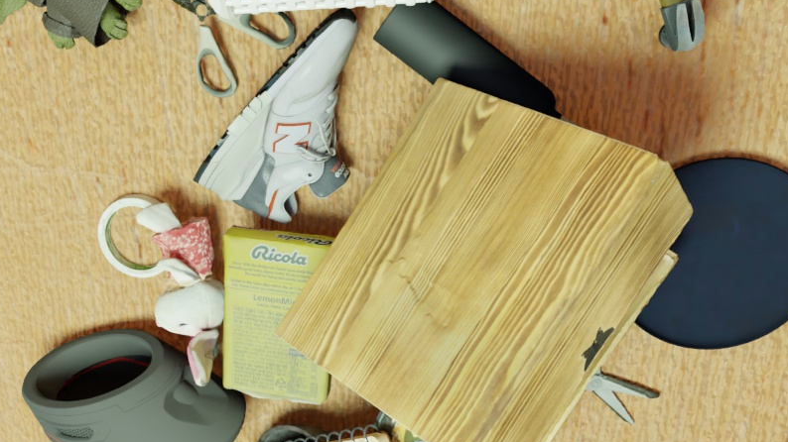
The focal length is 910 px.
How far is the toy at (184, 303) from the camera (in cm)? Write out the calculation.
Edges: (166, 203), (200, 386)
Actual size: about 20.1 cm
Size in pixels = sqrt((200 - 166)^2 + (386 - 203)^2) = 186 px
Depth = focal length * actual size / size in pixels = 910 * 20.1 / 186 = 98.3 cm
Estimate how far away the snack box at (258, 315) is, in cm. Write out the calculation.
Edges: (277, 230), (274, 399)
Actual size: about 17.7 cm
Size in pixels = sqrt((277 - 274)^2 + (399 - 230)^2) = 169 px
Depth = focal length * actual size / size in pixels = 910 * 17.7 / 169 = 95.3 cm
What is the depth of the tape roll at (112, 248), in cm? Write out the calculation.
Edges: (130, 194), (131, 276)
Actual size: about 9.3 cm
Size in pixels = sqrt((131 - 130)^2 + (276 - 194)^2) = 82 px
Depth = focal length * actual size / size in pixels = 910 * 9.3 / 82 = 103.2 cm
